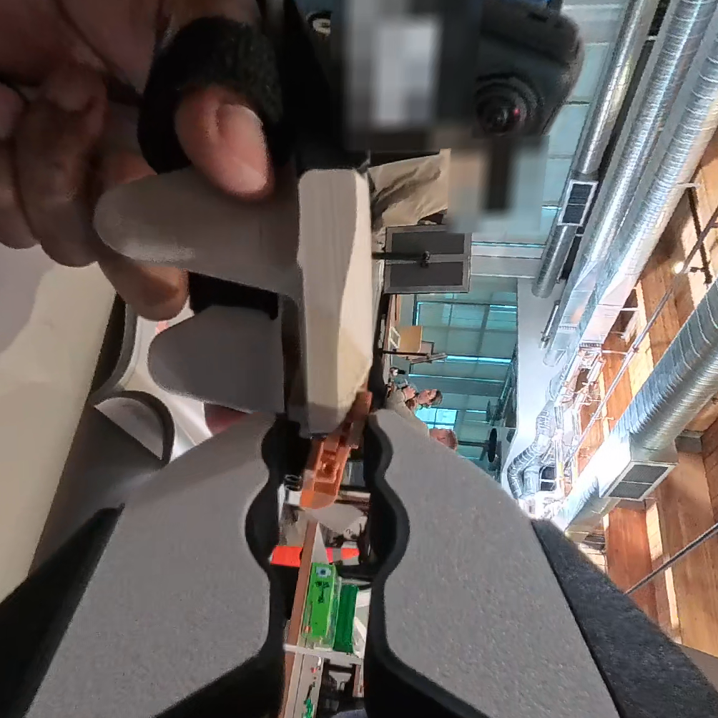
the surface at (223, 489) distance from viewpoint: 96 mm
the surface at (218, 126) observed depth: 127 mm
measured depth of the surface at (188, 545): 83 mm
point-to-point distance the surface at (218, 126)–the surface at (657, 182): 5993 mm
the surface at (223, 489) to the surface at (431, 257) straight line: 2117 mm
